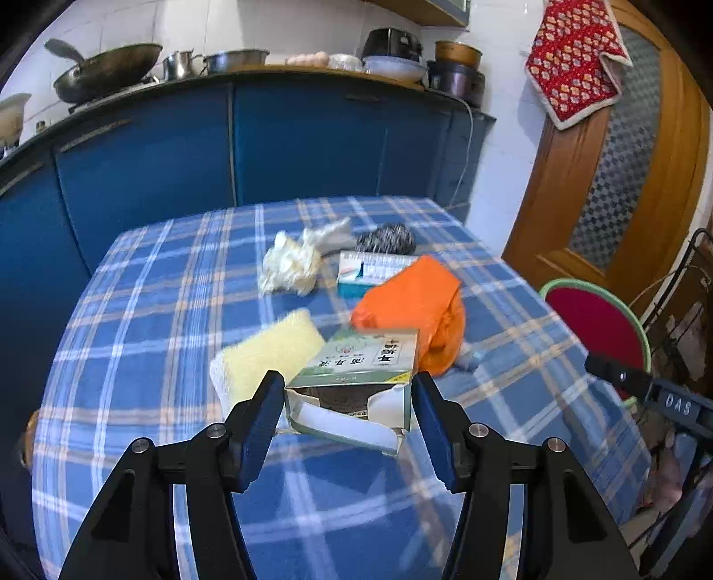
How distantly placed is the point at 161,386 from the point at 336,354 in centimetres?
14.3

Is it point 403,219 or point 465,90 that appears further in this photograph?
point 465,90

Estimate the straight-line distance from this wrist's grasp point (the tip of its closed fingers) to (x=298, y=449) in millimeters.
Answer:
65

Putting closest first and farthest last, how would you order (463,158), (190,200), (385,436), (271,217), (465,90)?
(385,436), (271,217), (190,200), (465,90), (463,158)

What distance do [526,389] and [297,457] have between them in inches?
7.32

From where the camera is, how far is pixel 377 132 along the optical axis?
0.70 meters

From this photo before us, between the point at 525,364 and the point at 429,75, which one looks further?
the point at 429,75

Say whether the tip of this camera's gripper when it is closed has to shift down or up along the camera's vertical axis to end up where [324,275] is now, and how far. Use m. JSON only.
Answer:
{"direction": "up", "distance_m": 0.065}

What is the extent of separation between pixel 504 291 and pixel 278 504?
1.000ft

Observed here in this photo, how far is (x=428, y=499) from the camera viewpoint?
0.13 metres

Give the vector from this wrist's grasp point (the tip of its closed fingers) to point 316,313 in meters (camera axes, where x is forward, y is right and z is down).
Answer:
(0.108, -0.030, -0.028)

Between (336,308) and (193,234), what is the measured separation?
247 mm

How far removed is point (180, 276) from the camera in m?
0.26

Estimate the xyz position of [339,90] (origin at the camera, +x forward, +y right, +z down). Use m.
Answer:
(0.533, -0.027, -0.534)

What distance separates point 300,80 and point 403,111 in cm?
38.2

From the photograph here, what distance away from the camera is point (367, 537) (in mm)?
113

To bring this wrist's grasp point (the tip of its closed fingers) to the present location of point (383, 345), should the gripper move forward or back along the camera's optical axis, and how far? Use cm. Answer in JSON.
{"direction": "forward", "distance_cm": 1.9}

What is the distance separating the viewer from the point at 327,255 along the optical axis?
1.004ft

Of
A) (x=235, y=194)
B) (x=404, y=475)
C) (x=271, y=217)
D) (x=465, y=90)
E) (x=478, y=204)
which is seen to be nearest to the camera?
(x=404, y=475)

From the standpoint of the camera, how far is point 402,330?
16.7 cm

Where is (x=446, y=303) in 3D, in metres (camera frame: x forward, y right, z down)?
(0.207, 0.075, -0.002)

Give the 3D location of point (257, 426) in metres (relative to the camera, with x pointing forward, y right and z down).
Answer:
(0.080, -0.030, 0.040)

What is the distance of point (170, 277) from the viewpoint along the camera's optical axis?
0.851 ft

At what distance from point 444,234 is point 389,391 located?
0.33 meters

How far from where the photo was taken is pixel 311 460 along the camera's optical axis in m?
0.15

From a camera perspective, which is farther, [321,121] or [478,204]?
[478,204]

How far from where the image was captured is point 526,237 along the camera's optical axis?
1.14 metres
